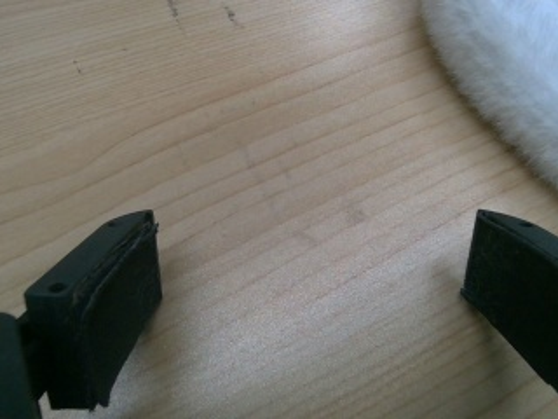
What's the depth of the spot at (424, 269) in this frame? 0.101 metres
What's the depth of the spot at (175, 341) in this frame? 0.092 metres
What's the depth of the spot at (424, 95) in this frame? 0.131 metres
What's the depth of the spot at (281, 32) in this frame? 0.146 metres
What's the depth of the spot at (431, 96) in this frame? 0.131 metres
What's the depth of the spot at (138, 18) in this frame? 0.151 metres
